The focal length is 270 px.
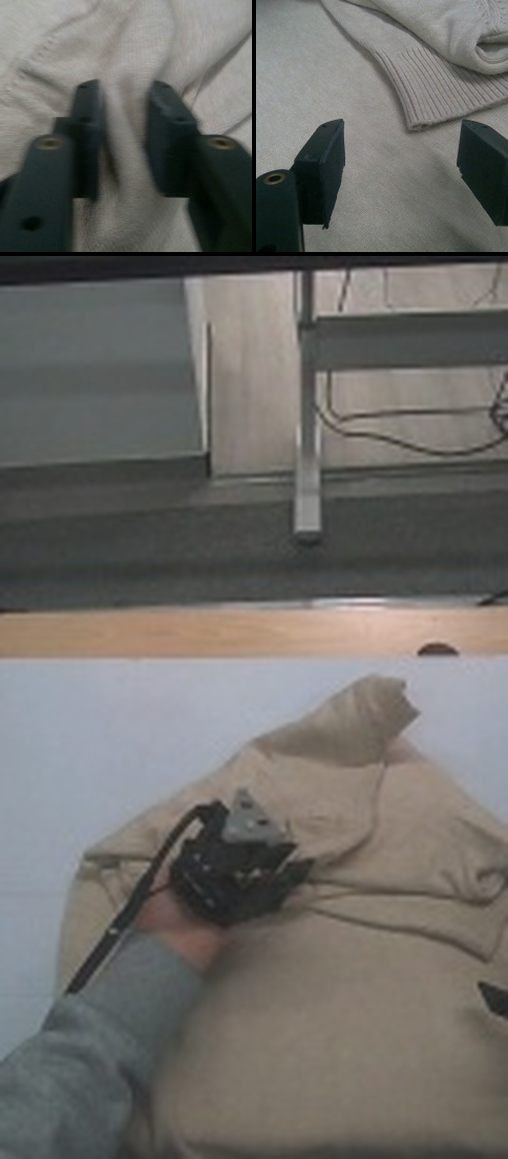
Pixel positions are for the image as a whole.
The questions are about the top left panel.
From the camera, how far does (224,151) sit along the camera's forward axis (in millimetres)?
80

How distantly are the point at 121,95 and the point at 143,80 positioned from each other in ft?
0.038

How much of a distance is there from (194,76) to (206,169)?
8.0 centimetres

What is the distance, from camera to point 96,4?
0.164 m

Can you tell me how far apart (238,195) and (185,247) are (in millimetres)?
49

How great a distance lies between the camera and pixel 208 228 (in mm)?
75

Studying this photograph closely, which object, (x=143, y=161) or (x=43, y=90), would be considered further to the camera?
(x=43, y=90)

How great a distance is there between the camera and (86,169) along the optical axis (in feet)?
0.295

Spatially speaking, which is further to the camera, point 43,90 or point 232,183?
point 43,90

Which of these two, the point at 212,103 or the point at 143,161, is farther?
the point at 212,103

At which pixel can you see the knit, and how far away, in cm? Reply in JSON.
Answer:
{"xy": [125, 149], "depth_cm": 11.2}

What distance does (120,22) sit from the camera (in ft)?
0.508

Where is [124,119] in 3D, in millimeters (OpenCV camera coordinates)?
(-1, -3, 119)

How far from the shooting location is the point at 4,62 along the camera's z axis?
0.481ft

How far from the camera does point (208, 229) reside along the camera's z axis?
0.075 meters

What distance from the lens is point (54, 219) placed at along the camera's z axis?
55 millimetres

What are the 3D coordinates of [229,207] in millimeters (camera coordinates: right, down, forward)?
(23, 18, 63)
